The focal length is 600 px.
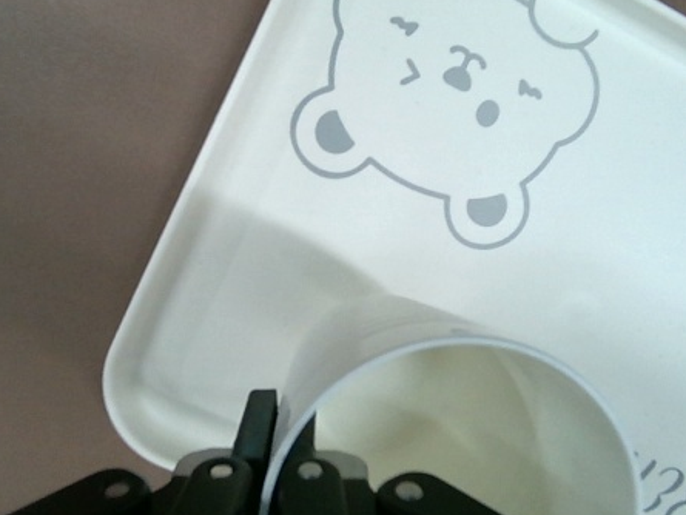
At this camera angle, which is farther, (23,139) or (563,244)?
(563,244)

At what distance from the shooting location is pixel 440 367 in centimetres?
21.5

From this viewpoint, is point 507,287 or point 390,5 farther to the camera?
point 507,287

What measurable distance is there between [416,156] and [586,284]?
0.083 m

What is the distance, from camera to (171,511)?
0.107 m

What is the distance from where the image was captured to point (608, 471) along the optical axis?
0.492 feet

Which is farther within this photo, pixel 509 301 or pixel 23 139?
pixel 509 301

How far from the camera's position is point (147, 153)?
0.206 m

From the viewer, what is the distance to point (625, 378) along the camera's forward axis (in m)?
0.243

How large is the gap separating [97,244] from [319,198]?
0.081 metres

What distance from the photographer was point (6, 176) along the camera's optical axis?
0.201 m

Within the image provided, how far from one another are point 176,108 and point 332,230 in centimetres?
7.0

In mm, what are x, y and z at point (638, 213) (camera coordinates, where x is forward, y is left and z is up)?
(229, -112, 17)

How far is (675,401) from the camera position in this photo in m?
0.247

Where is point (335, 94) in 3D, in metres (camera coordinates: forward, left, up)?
(0.206, 0.003, 0.057)

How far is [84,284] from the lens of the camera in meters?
0.211

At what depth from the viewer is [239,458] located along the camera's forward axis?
0.126 metres

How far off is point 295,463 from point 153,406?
10.4 centimetres

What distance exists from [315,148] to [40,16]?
0.104 meters

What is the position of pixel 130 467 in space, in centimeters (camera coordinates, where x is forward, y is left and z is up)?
(22.6, 8.0, -7.9)

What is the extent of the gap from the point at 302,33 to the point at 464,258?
0.327 feet
